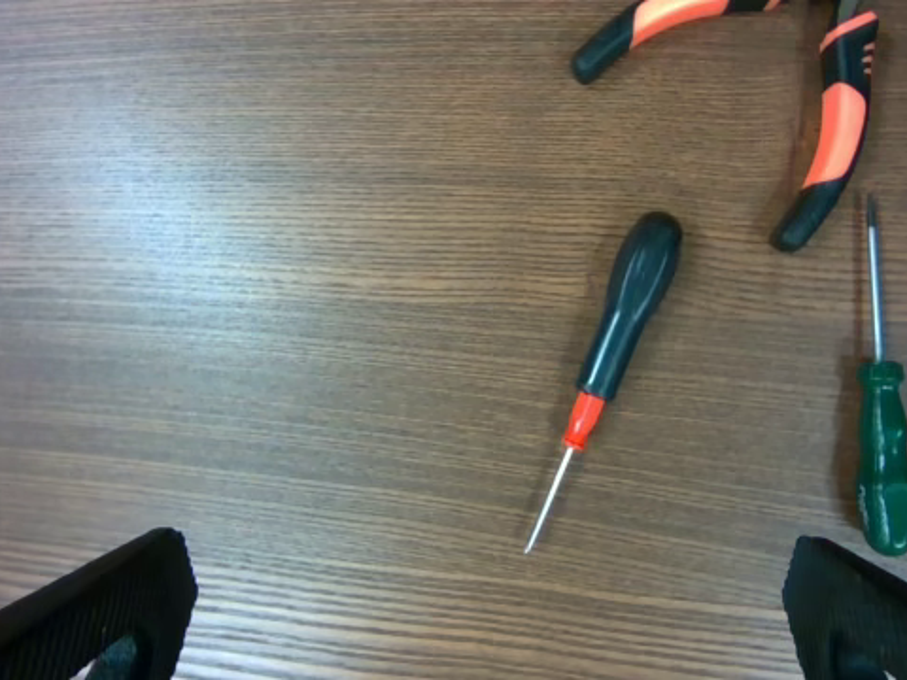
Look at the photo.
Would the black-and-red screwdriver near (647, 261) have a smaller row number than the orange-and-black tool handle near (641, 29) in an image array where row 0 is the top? no
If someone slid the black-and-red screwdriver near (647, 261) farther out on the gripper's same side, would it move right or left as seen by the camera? right
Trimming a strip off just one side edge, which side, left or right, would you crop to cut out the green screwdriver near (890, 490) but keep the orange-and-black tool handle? right
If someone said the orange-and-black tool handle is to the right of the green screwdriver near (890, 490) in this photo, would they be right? no
